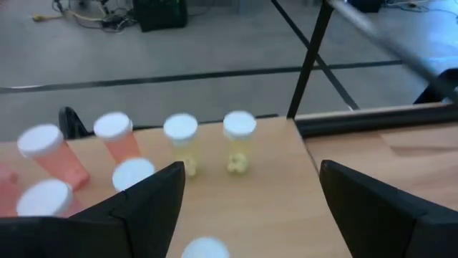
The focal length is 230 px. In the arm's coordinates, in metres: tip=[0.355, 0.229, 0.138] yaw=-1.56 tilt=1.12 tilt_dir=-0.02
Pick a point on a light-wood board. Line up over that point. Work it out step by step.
Light-wood board: pixel (278, 187)
Spot straight below the gripper: (234, 244)
Error right in the picture ≈ 0.042 m
Error up in the picture ≈ 0.052 m
Picture right, in the arm's axes = (cos(yaw), sin(yaw)) = (cos(-1.56), sin(-1.56)) = (0.011, -1.000)
Picture up, in the arm's axes = (-sin(yaw), cos(yaw)) = (1.000, 0.011)
Move = error right × picture right + error up × picture up = 0.042 × (0.011, -1.000) + 0.052 × (1.000, 0.011) = (0.052, -0.041) m
Goal = tip + move = (0.355, 0.229) + (0.052, -0.041) = (0.407, 0.188) m
Distance to move = √(0.052² + (-0.041)²) = 0.066 m
Lined up before moving (within 0.02 m)? 0.066 ≥ 0.02, so no
